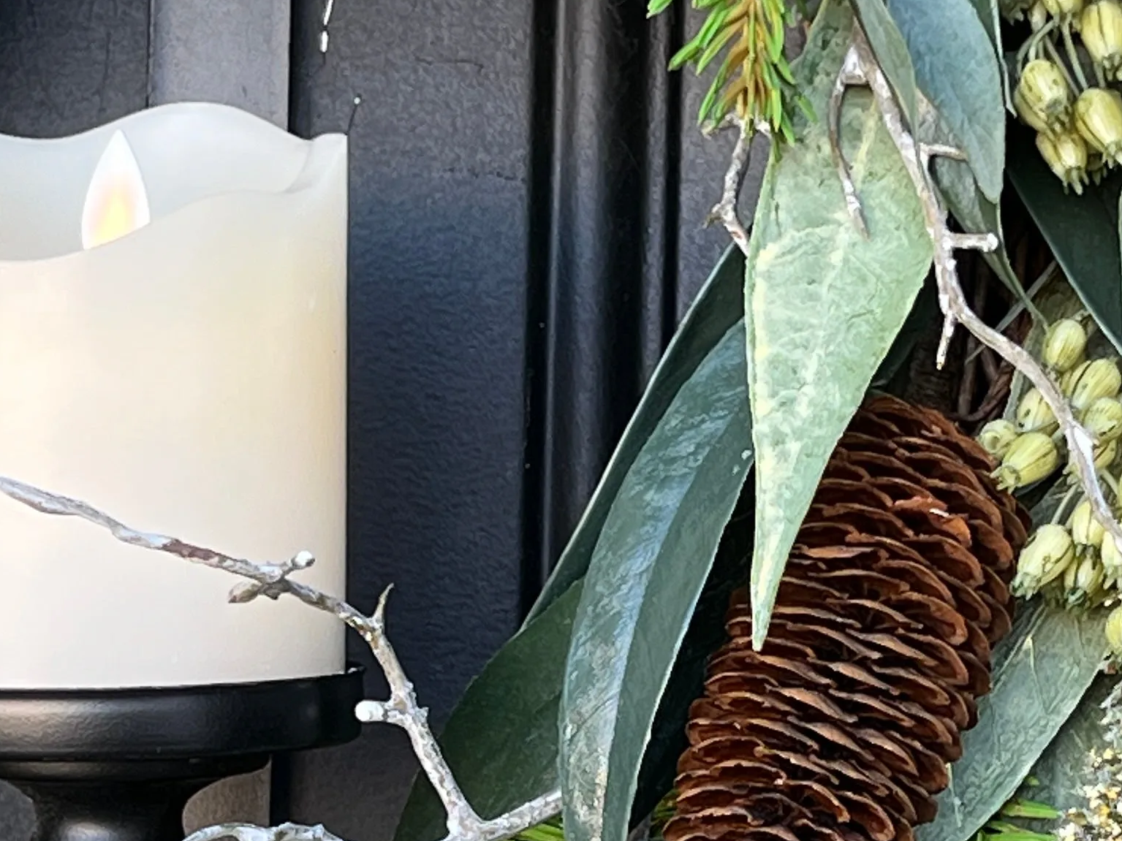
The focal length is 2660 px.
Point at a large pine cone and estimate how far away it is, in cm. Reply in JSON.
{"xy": [844, 691], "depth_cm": 39.1}
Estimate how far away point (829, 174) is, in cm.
39.5
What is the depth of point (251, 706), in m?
0.42
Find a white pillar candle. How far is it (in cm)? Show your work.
Pixel: (104, 400)
Edge pixels: (22, 682), (181, 105)
Apparent span = √((181 − 22)² + (682 − 105)²) = 599 px
True span ≈ 9.5 cm
Distance = focal length × true span ÷ apparent span = 2660 × 9.5 ÷ 599 = 42.2 cm
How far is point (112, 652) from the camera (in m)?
0.41
